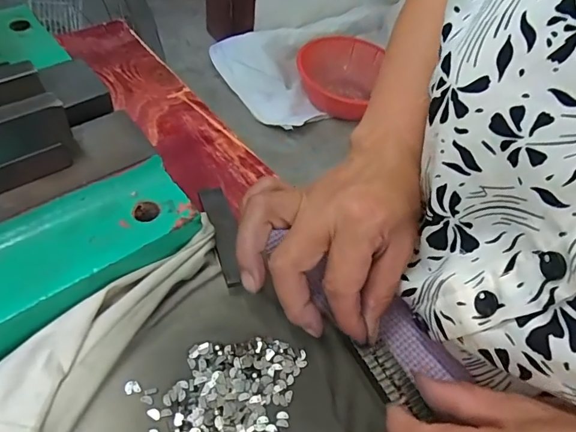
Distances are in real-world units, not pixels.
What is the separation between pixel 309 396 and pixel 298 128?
1226 mm

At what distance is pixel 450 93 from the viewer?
227mm

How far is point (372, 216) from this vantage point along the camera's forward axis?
235 millimetres

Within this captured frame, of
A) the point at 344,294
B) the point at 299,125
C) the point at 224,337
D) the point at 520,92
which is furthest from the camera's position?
the point at 299,125

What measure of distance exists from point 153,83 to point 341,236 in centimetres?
26.2

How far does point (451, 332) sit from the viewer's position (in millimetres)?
237

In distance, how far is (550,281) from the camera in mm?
189

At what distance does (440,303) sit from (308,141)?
119.9cm

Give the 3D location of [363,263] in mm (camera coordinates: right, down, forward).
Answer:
(40, 25, 234)

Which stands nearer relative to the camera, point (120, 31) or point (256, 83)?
point (120, 31)

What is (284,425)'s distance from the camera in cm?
23.7

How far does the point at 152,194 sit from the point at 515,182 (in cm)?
19.1

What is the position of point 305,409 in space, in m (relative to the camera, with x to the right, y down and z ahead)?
(0.010, 0.106, 0.243)

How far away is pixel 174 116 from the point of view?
0.384 metres

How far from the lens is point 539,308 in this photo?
0.195 meters

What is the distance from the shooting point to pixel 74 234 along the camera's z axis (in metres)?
0.238

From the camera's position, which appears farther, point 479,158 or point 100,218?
point 100,218

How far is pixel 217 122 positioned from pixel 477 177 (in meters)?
0.238

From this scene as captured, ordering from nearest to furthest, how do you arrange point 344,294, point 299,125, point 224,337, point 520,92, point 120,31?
point 520,92, point 344,294, point 224,337, point 120,31, point 299,125

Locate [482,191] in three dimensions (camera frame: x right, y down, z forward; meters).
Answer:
(0.096, -0.012, 0.221)

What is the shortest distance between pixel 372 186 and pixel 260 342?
0.363 ft

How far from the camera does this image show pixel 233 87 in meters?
1.563
